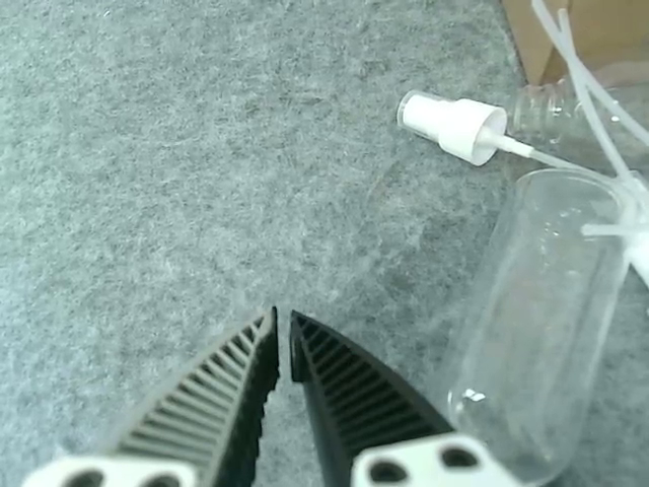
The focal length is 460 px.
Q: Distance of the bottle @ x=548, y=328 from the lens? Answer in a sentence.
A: The distance from the camera to the bottle @ x=548, y=328 is 6.3 in.
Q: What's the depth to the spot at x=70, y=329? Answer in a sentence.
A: The camera is separated from the spot at x=70, y=329 by 7.7 in.
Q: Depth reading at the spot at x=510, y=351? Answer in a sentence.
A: The spot at x=510, y=351 is at a depth of 6.3 in.
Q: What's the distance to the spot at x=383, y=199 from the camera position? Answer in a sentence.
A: Along the camera's viewing axis, the spot at x=383, y=199 is 7.7 in out.
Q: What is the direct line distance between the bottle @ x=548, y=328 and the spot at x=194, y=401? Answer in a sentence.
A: The segment joining the bottle @ x=548, y=328 and the spot at x=194, y=401 has a length of 4.9 in.
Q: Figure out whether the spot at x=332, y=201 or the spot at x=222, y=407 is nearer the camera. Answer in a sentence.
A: Of the spot at x=332, y=201 and the spot at x=222, y=407, the one nearer the lens is the spot at x=222, y=407.
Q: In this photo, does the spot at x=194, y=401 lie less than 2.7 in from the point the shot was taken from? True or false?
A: False.
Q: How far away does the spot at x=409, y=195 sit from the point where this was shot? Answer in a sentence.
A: In this image, the depth of the spot at x=409, y=195 is roughly 7.7 in.
